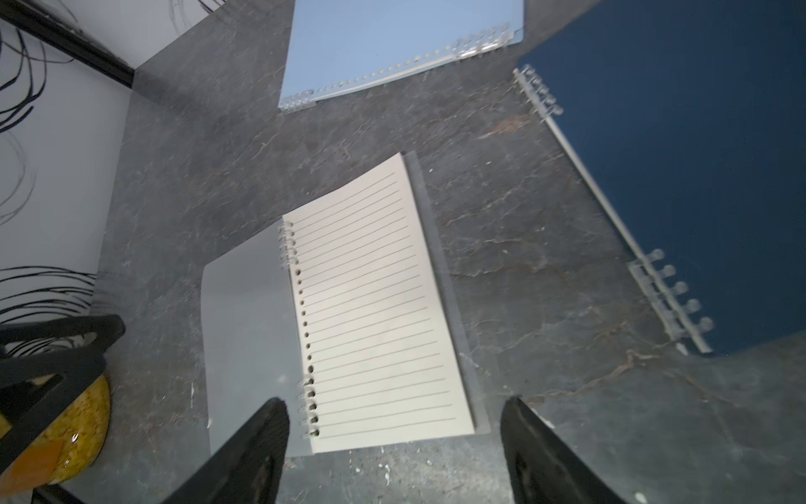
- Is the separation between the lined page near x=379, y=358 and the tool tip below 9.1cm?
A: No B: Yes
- A
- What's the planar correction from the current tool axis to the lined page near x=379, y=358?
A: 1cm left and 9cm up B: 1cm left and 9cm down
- B
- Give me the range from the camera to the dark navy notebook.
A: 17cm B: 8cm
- A
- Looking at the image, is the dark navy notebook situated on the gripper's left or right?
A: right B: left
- A
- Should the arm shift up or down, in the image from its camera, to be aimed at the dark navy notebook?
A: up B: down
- A
